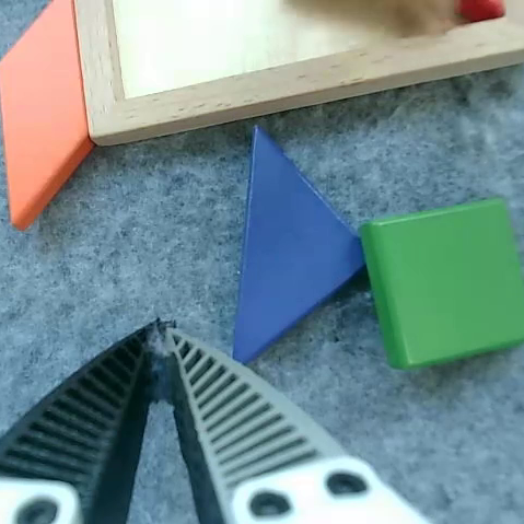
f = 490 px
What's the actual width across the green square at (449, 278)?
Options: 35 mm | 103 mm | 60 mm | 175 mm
35 mm
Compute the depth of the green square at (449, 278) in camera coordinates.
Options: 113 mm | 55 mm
113 mm
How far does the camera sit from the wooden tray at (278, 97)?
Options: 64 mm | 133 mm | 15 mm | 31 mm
133 mm
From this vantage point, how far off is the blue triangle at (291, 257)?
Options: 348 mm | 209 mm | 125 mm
125 mm
